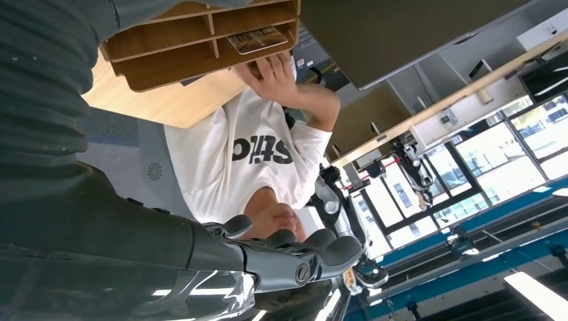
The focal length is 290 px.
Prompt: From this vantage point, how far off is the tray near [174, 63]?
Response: Roughly 0.318 m from the viewpoint.

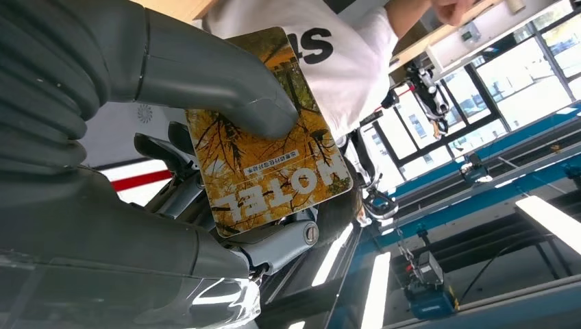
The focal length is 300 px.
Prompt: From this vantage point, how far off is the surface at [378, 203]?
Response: Roughly 2.126 m from the viewpoint.

